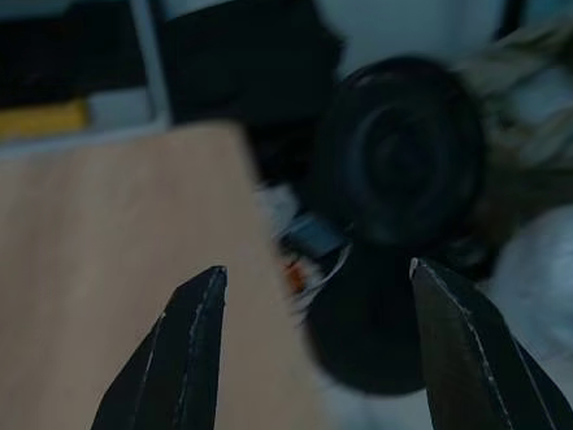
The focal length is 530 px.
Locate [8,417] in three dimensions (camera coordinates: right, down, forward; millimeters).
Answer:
(-131, 95, 246)

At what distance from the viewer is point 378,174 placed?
2.760 feet

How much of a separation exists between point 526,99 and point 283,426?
3.358 feet

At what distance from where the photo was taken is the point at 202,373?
82 mm

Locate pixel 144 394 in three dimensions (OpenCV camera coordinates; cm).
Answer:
(-1.9, 2.5, 7.2)

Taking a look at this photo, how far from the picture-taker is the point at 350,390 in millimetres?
998

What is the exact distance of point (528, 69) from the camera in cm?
108.4

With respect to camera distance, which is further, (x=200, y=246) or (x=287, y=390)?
(x=200, y=246)

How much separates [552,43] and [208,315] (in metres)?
1.230

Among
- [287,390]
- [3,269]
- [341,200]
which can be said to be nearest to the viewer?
[287,390]

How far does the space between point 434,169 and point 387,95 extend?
144 millimetres

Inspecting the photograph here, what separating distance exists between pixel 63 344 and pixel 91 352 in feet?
0.059

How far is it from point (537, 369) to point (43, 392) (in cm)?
24.3

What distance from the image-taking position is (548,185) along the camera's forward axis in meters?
1.029

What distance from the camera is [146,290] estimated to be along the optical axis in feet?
0.983

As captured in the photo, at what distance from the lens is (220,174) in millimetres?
375

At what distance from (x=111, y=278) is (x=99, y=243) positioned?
0.114 feet

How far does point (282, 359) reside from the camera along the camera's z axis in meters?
0.258

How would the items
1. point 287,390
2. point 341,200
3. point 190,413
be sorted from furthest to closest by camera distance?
point 341,200 → point 287,390 → point 190,413

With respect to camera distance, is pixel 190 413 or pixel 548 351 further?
pixel 548 351

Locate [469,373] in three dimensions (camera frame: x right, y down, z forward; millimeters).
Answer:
(27, 24, 80)

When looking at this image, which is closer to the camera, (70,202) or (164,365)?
(164,365)

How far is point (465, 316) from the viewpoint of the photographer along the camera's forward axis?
8.5 cm
